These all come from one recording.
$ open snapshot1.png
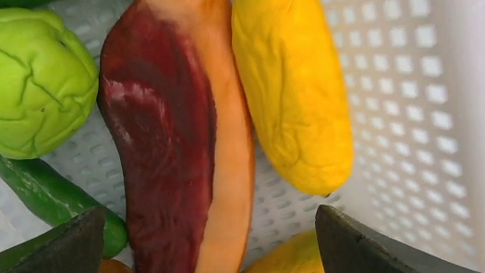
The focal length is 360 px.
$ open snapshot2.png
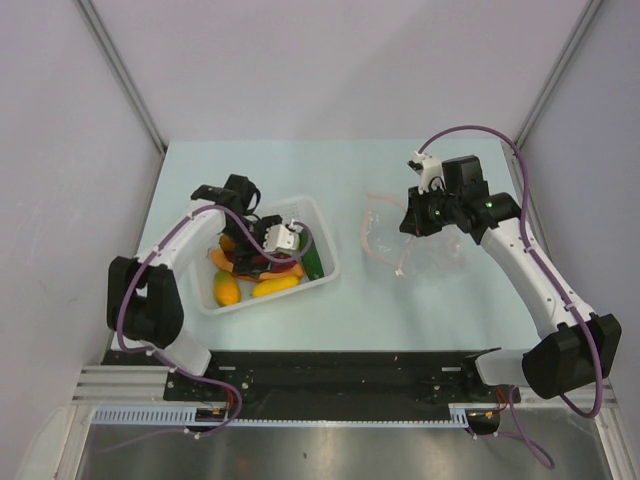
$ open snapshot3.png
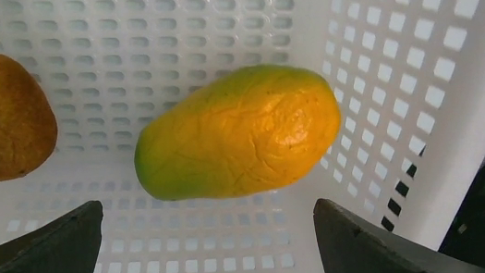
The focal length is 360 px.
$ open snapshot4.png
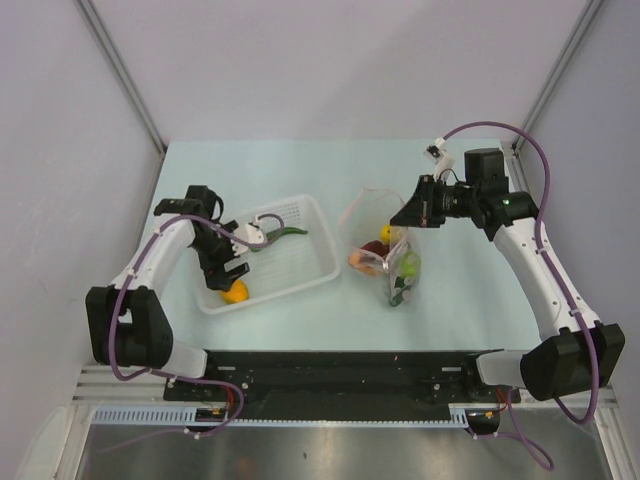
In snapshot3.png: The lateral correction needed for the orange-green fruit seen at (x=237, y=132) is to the right.
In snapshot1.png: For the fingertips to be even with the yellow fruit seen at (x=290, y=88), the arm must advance 45 mm.
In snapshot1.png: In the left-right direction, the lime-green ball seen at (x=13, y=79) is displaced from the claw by 80 mm left.
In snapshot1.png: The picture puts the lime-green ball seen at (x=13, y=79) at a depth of 149 mm.
